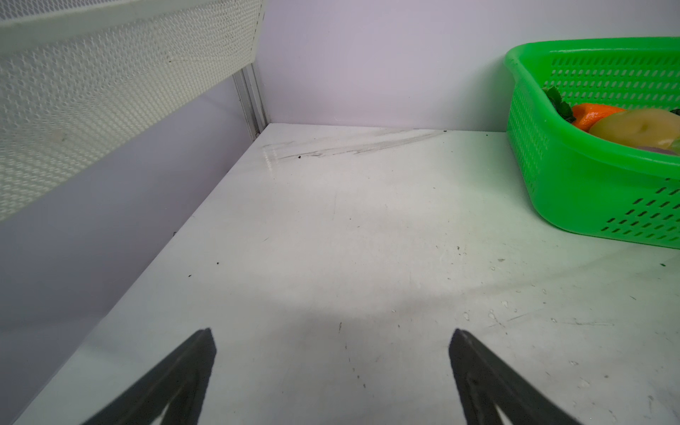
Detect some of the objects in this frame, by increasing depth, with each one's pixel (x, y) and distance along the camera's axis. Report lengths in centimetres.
white perforated metal panel: [66, 104], 9.5 cm
orange carrot: [586, 115], 30.1 cm

